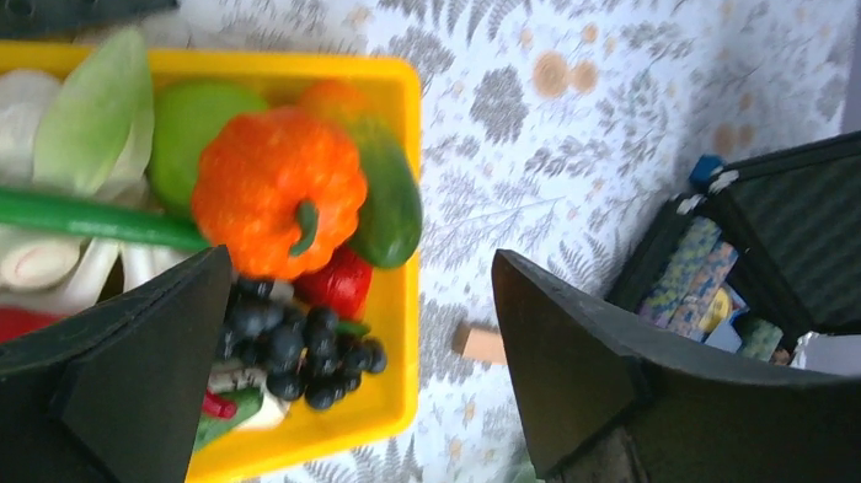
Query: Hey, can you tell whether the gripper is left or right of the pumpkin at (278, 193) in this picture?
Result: right
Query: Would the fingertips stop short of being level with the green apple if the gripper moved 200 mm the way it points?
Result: no
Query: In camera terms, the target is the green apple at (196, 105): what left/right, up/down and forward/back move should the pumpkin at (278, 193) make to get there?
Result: 49 mm left / 44 mm up / 44 mm forward
